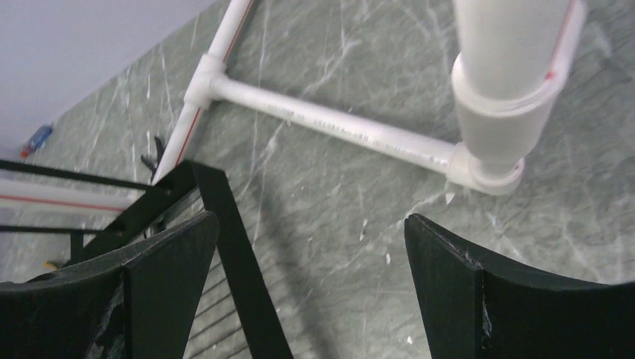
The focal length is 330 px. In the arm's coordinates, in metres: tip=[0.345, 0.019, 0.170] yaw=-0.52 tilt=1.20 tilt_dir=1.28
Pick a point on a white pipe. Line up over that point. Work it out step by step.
White pipe: at (424, 151)
Where the gripper would land: (409, 242)
Error right in the picture ≈ 0.025 m
Error up in the picture ≈ 0.069 m
Picture right, in the arm's axes = (cos(yaw), sin(yaw)) = (cos(-0.52), sin(-0.52)) = (0.868, -0.497)
Picture up, in the arm's axes = (-sin(yaw), cos(yaw)) = (0.497, 0.868)
Move = error right × picture right + error up × picture up = 0.025 × (0.868, -0.497) + 0.069 × (0.497, 0.868) = (0.056, 0.047) m
Goal = tip + move = (0.345, 0.019) + (0.056, 0.047) = (0.401, 0.066) m
Length of the move = √(0.056² + 0.047²) = 0.073 m
Lined up before the move (within 0.02 m)? 0.073 ≥ 0.02, so no
